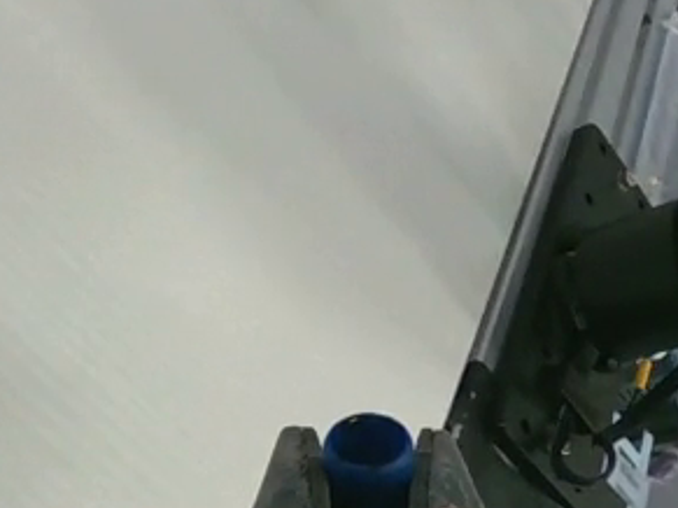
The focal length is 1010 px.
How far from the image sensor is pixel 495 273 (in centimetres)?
42.2

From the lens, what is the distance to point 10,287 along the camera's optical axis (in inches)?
10.30

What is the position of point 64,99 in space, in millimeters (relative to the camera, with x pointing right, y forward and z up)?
(-77, 291, 43)

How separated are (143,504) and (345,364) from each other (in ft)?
0.312

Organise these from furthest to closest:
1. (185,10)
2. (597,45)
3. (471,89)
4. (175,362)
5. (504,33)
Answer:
1. (597,45)
2. (504,33)
3. (471,89)
4. (185,10)
5. (175,362)

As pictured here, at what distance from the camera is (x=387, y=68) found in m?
0.410

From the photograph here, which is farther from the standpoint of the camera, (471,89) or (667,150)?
(667,150)

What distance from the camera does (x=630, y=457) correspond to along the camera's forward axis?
45.8cm

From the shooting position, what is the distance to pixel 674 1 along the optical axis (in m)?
0.667

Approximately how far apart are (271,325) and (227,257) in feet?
0.085

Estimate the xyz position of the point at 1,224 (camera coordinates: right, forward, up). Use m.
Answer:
(-0.087, 0.265, 0.007)

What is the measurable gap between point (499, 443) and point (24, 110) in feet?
0.693

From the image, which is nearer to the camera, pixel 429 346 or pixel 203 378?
pixel 203 378

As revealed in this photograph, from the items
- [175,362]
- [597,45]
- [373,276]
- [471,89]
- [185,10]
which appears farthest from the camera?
[597,45]

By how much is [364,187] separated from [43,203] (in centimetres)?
13.5

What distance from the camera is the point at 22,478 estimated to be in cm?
24.8

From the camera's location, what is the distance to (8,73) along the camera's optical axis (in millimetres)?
280

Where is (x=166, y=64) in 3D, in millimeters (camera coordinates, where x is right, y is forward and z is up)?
(-53, 323, 59)

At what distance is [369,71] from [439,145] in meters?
0.044

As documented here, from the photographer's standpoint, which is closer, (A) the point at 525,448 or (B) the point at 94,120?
(B) the point at 94,120

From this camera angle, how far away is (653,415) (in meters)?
0.473

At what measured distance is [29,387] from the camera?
0.257m

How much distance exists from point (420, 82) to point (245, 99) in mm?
105
